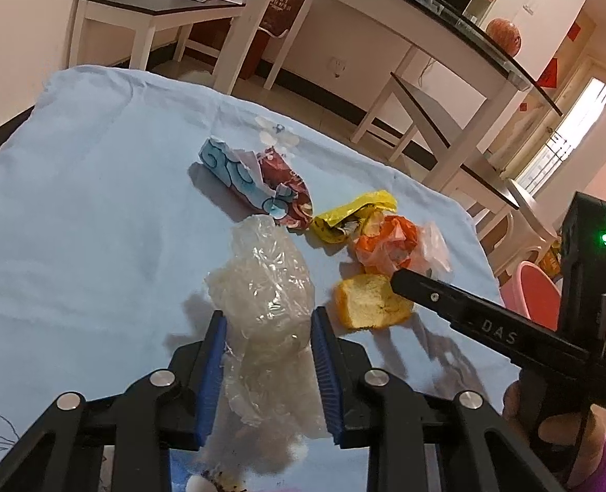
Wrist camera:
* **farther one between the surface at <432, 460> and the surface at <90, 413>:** surface at <432, 460>
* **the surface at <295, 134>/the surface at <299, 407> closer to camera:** surface at <299, 407>
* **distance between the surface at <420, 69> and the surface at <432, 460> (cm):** 183.9
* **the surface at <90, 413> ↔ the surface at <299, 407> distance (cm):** 8.2
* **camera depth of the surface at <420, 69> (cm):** 150.3
